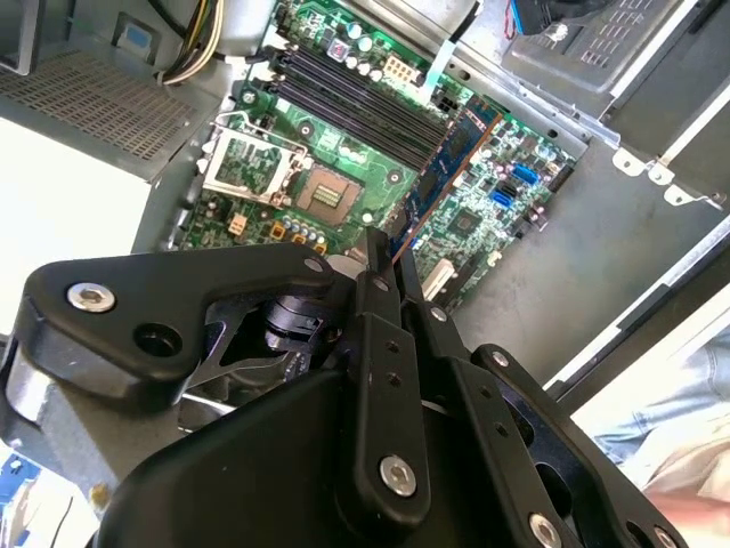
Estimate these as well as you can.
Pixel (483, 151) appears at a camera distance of 337mm.
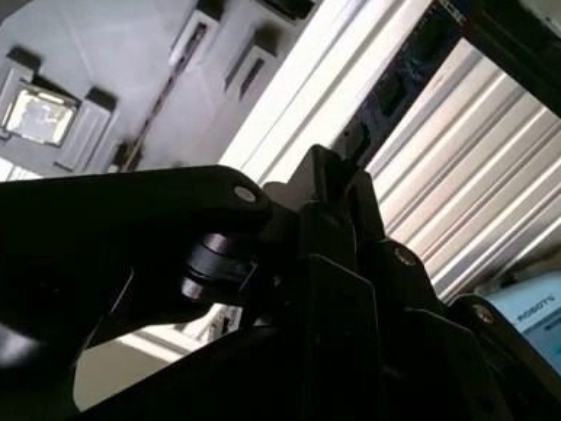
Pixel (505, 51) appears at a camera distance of 200mm.
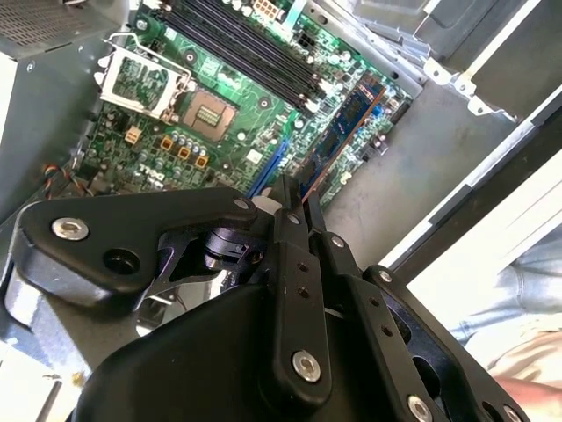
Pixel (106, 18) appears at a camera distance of 284mm.
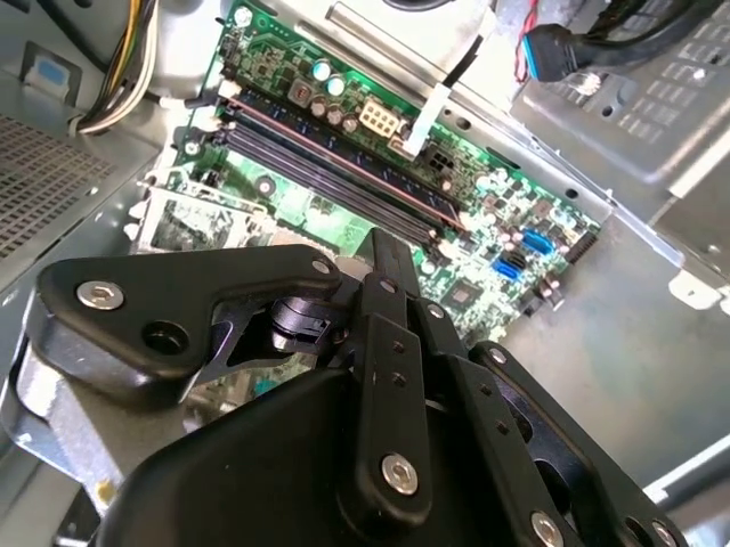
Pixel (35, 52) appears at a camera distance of 227mm.
